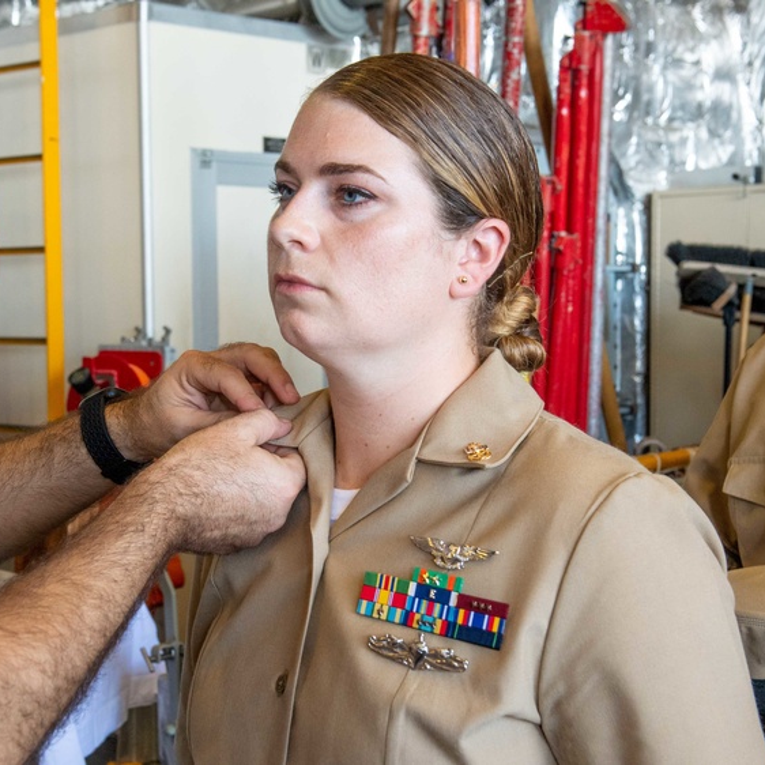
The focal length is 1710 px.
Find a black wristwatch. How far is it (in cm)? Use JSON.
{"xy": [102, 437], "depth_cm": 140.0}
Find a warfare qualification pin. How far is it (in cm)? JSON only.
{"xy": [417, 654], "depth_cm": 111.5}
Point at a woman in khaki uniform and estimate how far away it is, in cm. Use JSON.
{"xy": [447, 485], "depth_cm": 118.2}
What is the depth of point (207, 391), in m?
1.362
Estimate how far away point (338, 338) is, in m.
1.186
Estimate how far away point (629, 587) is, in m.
1.067
